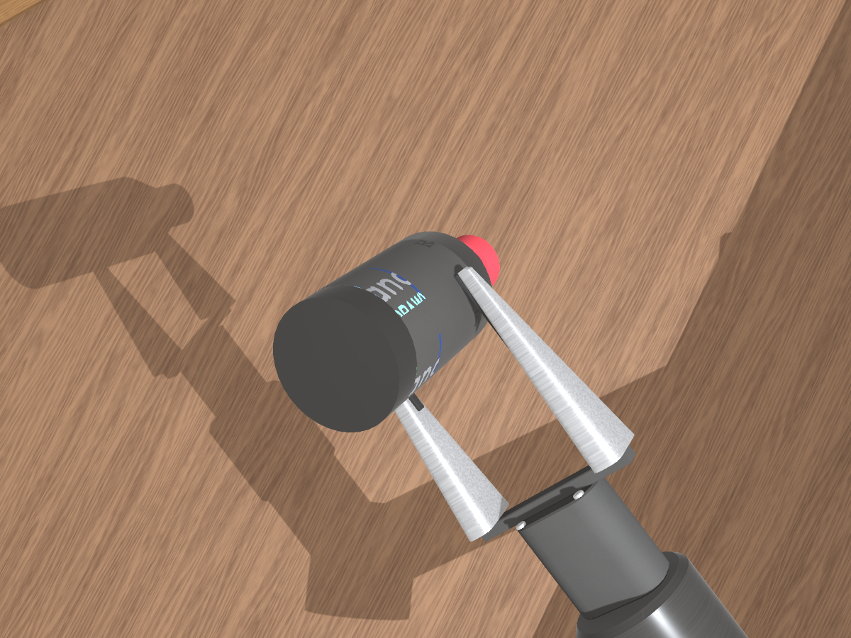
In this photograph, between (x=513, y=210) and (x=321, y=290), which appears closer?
(x=321, y=290)

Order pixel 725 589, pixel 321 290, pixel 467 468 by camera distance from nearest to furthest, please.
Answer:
pixel 321 290 → pixel 467 468 → pixel 725 589

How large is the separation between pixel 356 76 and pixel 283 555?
666mm

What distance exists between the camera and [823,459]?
4.472ft

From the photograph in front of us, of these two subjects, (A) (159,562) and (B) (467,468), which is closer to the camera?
(B) (467,468)

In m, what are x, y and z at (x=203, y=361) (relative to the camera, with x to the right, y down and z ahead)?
(-0.304, 0.058, 1.374)

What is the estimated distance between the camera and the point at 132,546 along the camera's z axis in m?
1.35

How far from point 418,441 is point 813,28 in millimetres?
1195

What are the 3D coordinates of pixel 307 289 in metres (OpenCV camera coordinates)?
(-0.162, -0.040, 1.382)

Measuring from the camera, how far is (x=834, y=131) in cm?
140.0

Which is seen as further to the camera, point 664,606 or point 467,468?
point 467,468

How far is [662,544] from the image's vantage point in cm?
135.4

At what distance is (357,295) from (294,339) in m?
0.03

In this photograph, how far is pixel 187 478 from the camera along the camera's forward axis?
1.36 m

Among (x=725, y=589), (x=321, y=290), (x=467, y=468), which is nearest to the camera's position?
(x=321, y=290)

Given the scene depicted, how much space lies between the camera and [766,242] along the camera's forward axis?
4.551 ft

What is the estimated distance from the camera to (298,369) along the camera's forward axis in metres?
0.40

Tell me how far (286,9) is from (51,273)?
19.35 inches

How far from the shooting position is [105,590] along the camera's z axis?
1.35m

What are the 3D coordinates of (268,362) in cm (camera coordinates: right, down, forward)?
(-21.5, 6.0, 137.3)

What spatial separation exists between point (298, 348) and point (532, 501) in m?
0.13

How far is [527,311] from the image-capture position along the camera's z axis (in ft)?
4.53

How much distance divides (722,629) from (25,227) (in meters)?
1.21
